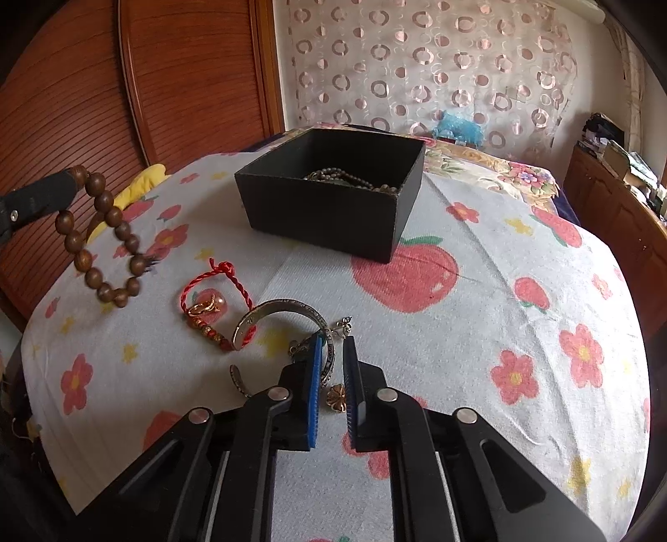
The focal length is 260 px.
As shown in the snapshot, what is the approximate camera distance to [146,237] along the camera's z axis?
23.3 cm

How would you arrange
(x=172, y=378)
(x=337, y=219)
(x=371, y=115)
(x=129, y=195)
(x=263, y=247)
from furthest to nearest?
(x=371, y=115), (x=129, y=195), (x=263, y=247), (x=337, y=219), (x=172, y=378)

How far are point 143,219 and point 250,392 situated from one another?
0.940ft

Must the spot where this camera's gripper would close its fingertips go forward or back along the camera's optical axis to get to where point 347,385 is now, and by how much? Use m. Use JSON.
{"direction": "back", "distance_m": 0.043}

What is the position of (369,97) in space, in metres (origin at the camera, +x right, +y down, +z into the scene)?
(0.291, -1.424, 1.609)

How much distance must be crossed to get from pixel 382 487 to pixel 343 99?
223.7 cm

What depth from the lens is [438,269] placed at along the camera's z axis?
173 mm

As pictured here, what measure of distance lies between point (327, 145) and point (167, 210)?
0.695 feet

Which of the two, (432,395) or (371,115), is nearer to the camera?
(432,395)

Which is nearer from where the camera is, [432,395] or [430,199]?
[432,395]

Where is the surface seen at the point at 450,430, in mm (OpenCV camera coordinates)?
(36, 46, 63)

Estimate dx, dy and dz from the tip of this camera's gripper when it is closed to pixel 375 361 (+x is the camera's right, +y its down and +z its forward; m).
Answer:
(0.022, 0.007, 0.002)

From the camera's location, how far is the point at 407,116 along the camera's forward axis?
161.7 centimetres

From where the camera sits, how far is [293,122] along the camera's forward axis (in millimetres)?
1994

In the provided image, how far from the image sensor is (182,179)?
33.6 cm

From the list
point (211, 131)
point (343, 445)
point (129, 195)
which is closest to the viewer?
point (343, 445)

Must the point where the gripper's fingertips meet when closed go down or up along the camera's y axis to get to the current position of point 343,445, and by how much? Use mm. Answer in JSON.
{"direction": "down", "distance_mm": 40}

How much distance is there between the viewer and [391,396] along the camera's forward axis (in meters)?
0.07

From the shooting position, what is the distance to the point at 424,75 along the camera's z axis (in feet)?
4.33

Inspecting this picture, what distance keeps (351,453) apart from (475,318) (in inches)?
4.27

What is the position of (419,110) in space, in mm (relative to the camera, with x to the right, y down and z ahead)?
(653, -1284, 1543)

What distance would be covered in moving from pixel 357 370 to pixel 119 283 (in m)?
0.24

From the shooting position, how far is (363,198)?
147mm

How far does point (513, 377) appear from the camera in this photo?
113mm

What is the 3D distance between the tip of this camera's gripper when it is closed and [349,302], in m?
0.04

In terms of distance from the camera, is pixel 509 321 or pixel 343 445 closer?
pixel 343 445

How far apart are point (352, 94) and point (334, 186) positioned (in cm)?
205.9
